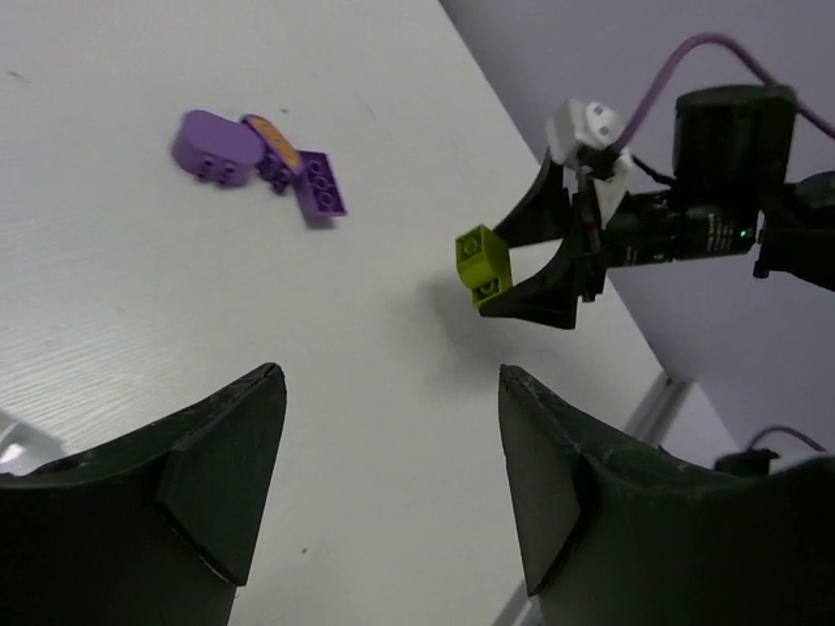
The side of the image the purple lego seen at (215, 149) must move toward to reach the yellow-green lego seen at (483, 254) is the right.
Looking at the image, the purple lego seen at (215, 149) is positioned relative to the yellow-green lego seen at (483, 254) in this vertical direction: up.
